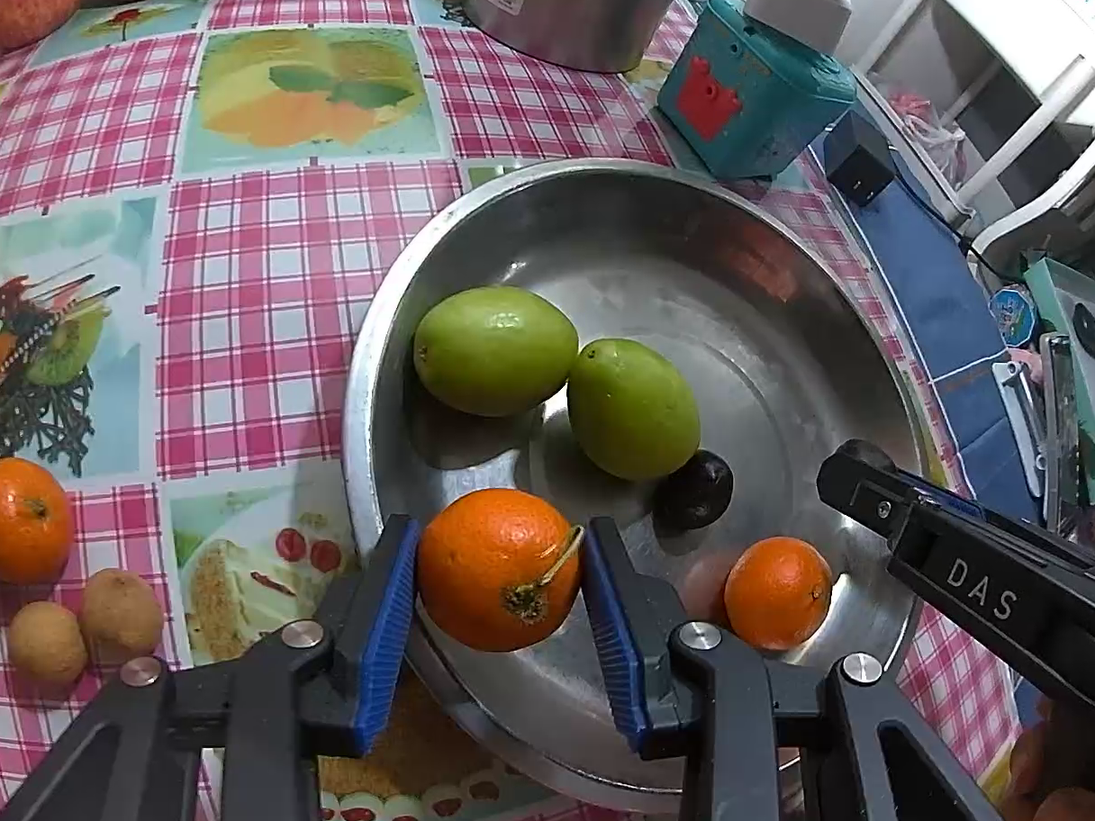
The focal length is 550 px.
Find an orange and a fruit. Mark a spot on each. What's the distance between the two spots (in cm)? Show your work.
Orange: pixel (486, 557), depth ≈ 10.1 cm
Fruit: pixel (492, 349), depth ≈ 15.4 cm
Offset in the image plane ≈ 4.2 cm
Depth offset = 15.4 − 10.1 = 5.3 cm
Total distance = √(offset in the image plane² + depth offset²) = √(4.2² + 5.3²) = 6.8 cm
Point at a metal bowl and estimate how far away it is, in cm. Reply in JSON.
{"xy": [666, 260], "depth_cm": 22.8}
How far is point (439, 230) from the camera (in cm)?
17.0
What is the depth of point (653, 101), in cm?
29.8
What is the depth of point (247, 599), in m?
0.142
